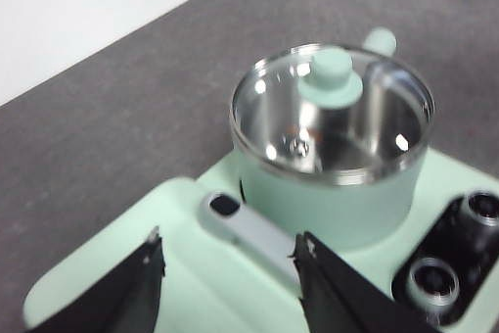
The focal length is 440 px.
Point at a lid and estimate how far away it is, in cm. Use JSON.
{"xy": [337, 92], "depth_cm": 33.0}
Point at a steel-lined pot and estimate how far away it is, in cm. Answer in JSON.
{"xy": [295, 114], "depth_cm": 40.7}
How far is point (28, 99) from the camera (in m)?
0.65
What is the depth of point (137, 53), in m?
0.71
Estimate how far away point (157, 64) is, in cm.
68.2
